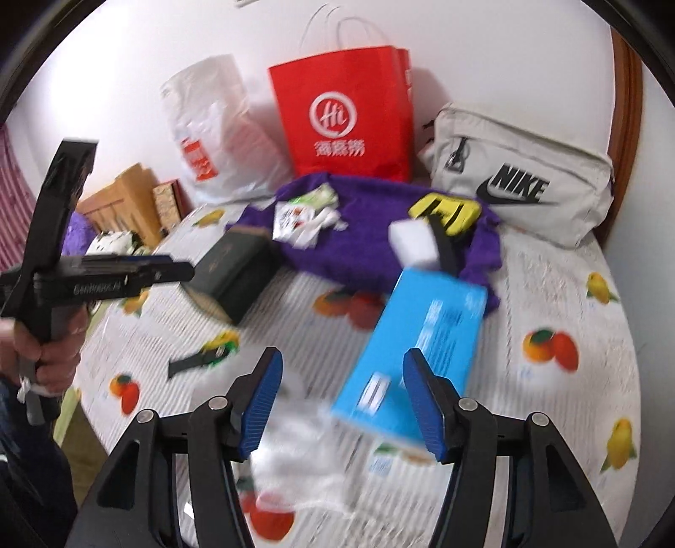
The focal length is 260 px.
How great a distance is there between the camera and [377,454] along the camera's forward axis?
0.187 meters

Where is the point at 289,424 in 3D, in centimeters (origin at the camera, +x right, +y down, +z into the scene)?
(-5.0, 12.9, 21.5)

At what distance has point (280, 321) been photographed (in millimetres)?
300

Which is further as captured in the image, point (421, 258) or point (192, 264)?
point (421, 258)

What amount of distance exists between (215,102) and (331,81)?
8.27 inches

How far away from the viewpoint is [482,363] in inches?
8.91

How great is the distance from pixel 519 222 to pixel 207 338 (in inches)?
19.23

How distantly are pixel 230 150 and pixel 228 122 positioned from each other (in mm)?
56

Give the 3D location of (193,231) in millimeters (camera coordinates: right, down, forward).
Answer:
(-321, -118, 480)

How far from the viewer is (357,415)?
0.165 m

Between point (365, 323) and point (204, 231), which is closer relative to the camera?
point (365, 323)

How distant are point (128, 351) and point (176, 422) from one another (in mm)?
359

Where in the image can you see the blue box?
(414, 342)

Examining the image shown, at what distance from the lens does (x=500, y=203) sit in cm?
33.6

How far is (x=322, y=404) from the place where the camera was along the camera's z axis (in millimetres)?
227

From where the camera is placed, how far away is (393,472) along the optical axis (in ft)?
0.570

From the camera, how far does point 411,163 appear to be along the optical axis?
455mm

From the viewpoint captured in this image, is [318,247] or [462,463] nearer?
[462,463]
